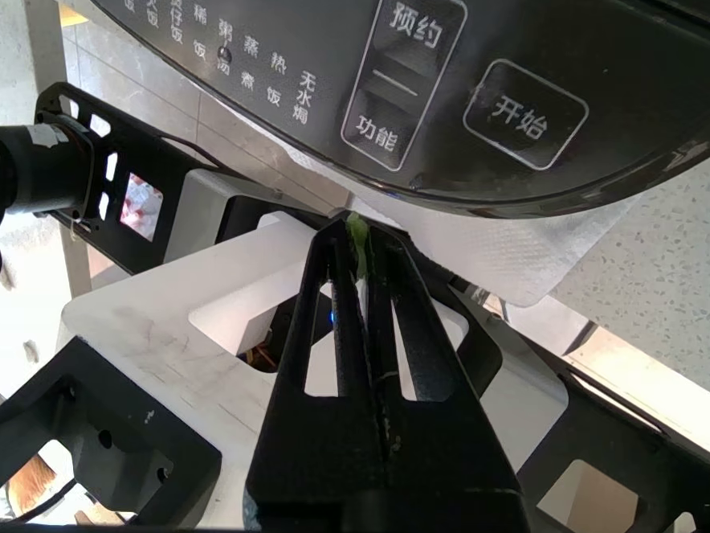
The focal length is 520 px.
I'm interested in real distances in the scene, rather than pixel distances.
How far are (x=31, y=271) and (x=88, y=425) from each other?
71.6 cm

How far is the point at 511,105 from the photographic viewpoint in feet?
0.360

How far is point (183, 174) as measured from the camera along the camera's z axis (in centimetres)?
46.9

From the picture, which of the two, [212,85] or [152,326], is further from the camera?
[152,326]

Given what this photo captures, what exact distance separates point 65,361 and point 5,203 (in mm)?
313

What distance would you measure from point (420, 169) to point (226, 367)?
15.7 centimetres

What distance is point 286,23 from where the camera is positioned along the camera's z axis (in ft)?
0.419

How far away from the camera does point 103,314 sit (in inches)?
9.58

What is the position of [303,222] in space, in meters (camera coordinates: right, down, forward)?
(-0.044, -0.037, 0.430)

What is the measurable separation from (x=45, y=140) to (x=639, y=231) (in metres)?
0.498

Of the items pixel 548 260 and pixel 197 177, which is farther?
pixel 197 177

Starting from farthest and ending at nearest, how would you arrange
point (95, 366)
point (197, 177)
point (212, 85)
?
point (197, 177) > point (95, 366) > point (212, 85)

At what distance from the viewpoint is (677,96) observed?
0.094 m

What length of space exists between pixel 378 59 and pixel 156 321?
0.186 m

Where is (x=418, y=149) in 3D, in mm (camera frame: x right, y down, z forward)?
(15, -29, 128)

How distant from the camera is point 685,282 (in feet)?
1.011

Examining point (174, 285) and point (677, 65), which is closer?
point (677, 65)

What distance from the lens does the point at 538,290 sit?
350 mm

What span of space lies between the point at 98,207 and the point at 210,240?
0.158m

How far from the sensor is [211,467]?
20.6cm

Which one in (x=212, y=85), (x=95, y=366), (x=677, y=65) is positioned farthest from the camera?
(x=95, y=366)

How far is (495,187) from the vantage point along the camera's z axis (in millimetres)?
124

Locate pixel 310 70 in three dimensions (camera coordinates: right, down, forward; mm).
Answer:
(-12, -50, 132)
